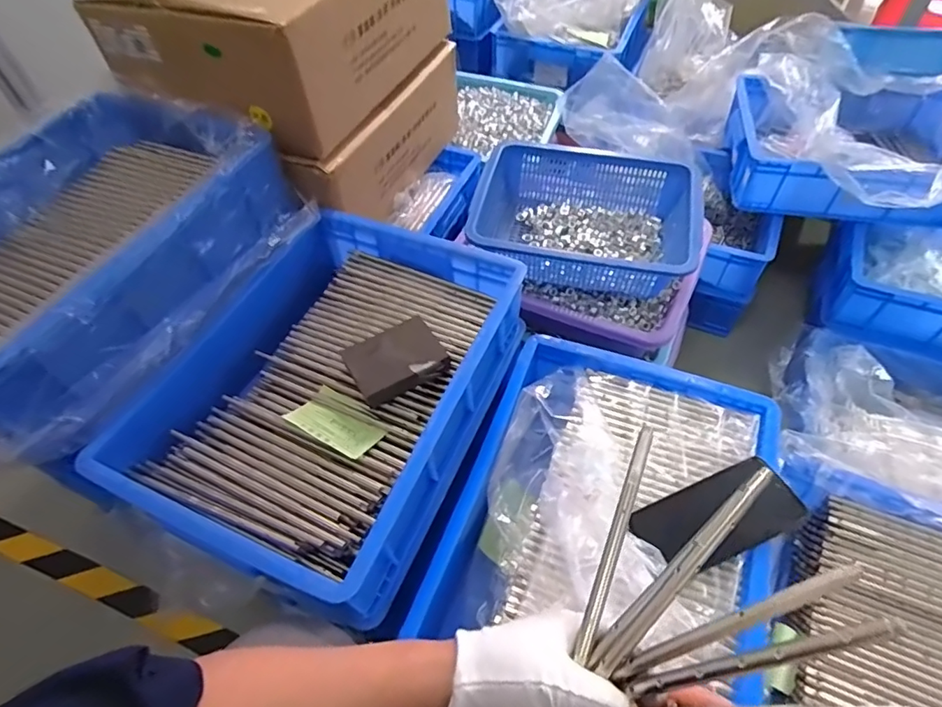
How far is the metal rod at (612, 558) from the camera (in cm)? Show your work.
Opposite edges: (649, 426), (578, 664)
Actual size ≈ 15.4 cm
Size in pixels = √((649 − 578)² + (664 − 426)²) = 248 px
Focal length ≈ 530 px
Distance from the camera = focal length × actual size ÷ size in pixels = 530 × 15.4 ÷ 248 = 32.9 cm
